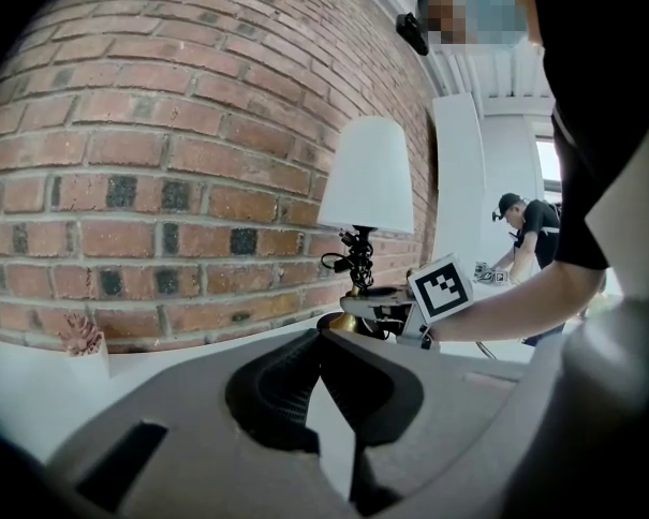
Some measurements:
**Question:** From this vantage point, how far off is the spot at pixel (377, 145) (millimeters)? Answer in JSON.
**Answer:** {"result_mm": 193}

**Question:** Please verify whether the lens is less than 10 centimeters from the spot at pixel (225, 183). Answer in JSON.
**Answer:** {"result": false}

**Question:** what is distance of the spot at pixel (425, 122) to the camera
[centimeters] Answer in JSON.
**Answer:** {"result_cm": 72.9}

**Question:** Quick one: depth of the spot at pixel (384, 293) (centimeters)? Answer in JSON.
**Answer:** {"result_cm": 25.8}

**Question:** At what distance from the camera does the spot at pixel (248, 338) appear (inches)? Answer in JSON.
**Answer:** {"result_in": 10.3}

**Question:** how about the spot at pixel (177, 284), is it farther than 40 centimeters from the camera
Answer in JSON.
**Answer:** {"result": false}

